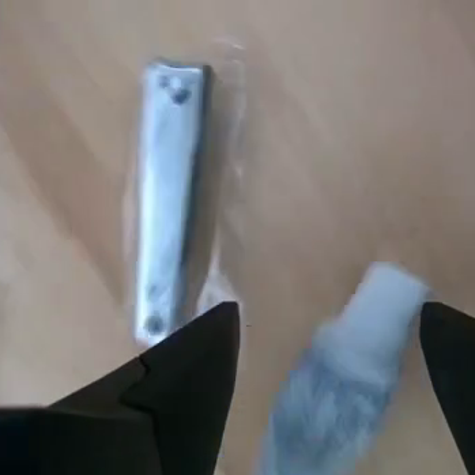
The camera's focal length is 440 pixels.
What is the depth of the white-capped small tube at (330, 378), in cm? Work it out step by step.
Actual size ≈ 2.8 cm
Endpoints: (296, 365), (390, 402)
Size in the image = √((390 − 296)² + (402 − 365)²) = 101 px
Depth = focal length × actual size / size in the image = 440 × 2.8 / 101 = 12.2 cm
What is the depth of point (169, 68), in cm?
11.2
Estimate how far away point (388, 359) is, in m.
0.12
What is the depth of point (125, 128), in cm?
13.1
